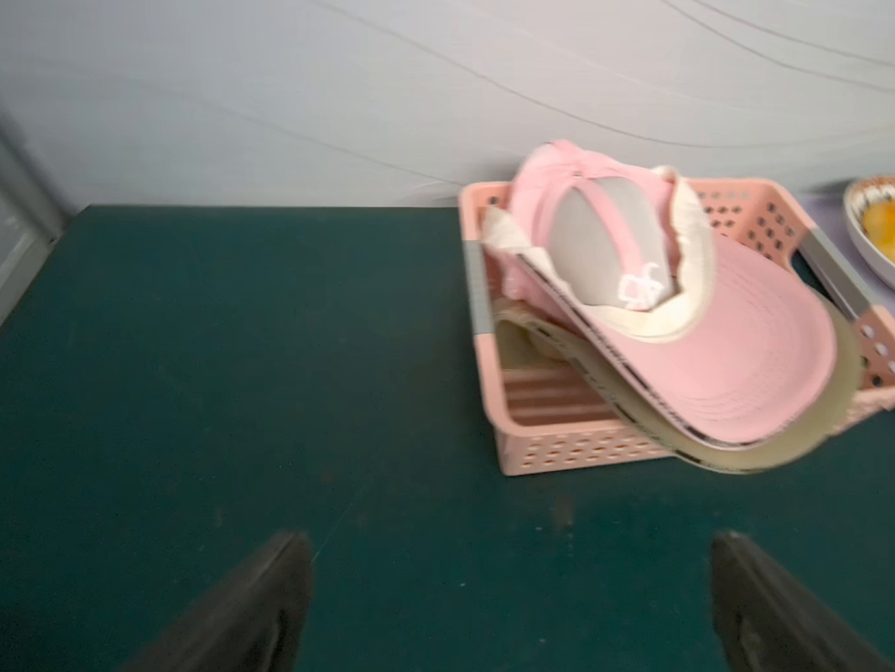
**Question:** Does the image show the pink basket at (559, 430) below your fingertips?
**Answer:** no

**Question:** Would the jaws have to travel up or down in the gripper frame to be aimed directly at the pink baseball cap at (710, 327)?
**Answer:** down

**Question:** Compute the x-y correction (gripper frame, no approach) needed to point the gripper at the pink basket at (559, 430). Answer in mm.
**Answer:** right: 30 millimeters, down: 80 millimeters

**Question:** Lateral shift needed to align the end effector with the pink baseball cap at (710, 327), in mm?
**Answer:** right: 134 millimeters

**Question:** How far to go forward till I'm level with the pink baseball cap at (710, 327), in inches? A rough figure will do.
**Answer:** 7 inches

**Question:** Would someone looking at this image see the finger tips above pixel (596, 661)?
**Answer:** yes

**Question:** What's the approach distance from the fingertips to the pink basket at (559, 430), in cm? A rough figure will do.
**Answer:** 13 centimeters

